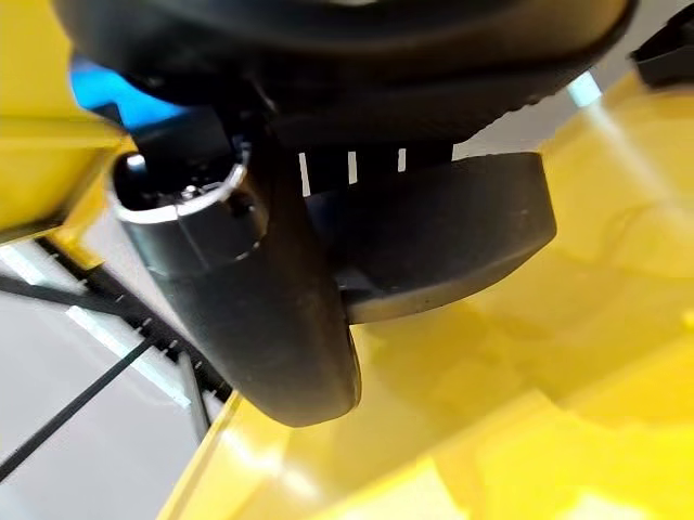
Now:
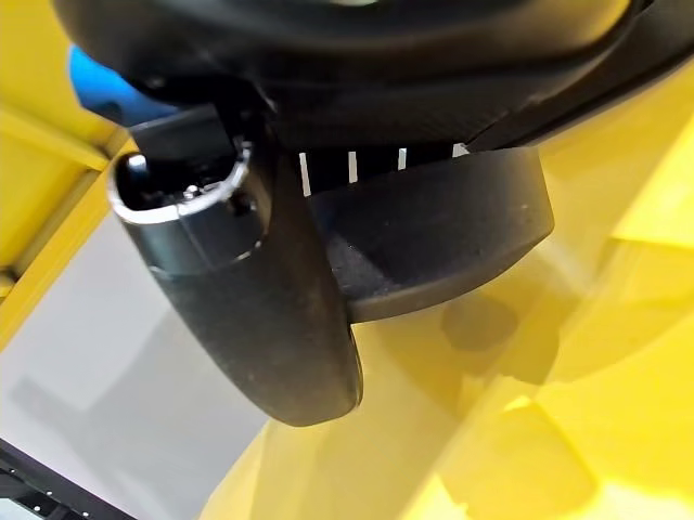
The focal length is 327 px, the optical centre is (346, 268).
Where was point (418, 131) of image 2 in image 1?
on the gripper
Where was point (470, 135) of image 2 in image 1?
on the gripper
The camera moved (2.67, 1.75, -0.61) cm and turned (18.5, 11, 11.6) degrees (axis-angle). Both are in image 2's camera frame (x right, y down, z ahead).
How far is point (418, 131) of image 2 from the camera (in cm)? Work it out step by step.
Match in image 1: it moves with the camera, so can't triangulate
Estimated depth ≈ 6.2 cm
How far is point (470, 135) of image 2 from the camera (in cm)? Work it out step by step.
Match in image 1: it moves with the camera, so can't triangulate
Estimated depth ≈ 6.6 cm
